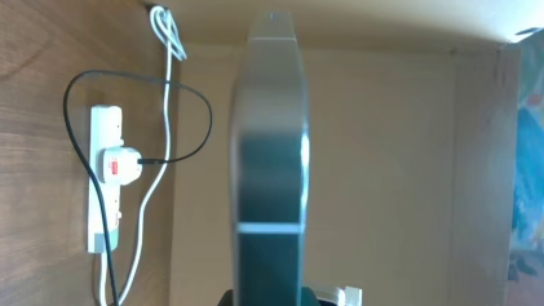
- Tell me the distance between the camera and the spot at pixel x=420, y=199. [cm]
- 94.1 centimetres or so.
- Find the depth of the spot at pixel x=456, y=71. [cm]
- I'd estimate 94.2 centimetres.
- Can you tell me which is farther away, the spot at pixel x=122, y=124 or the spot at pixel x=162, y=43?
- The spot at pixel x=162, y=43 is further.
